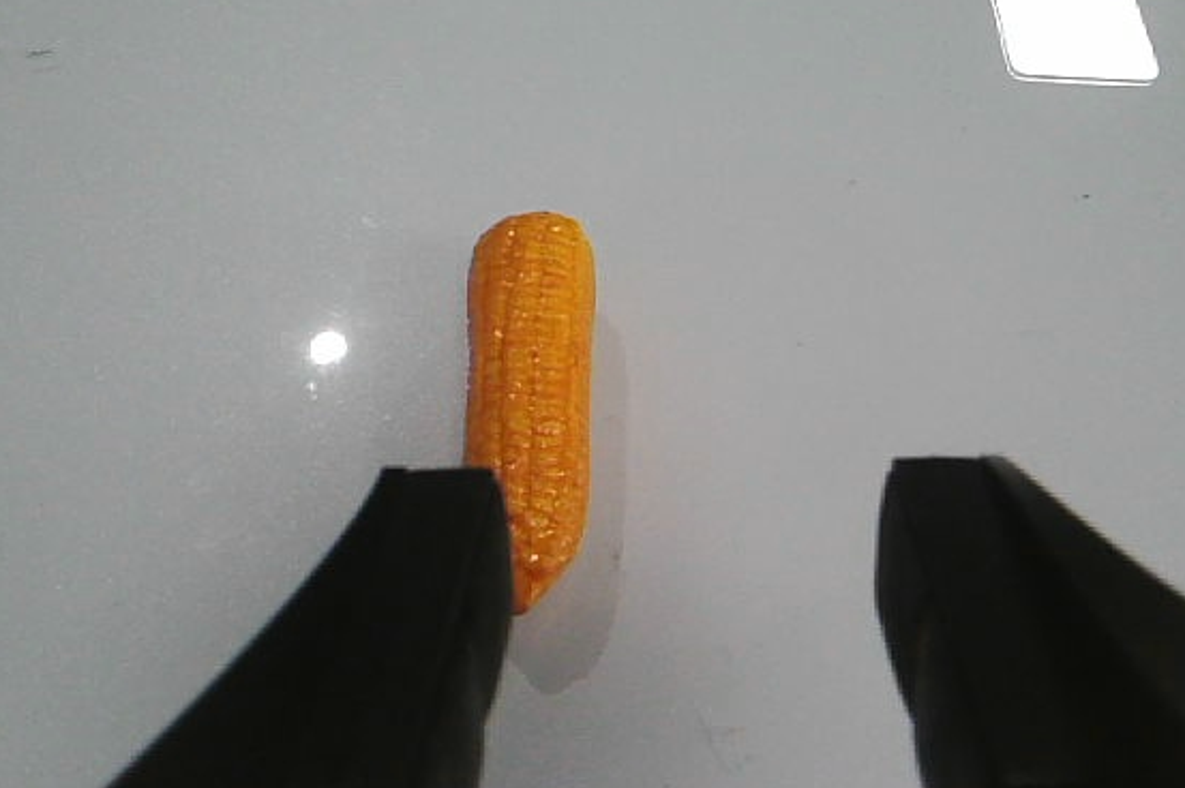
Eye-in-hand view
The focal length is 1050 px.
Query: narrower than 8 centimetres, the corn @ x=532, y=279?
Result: yes
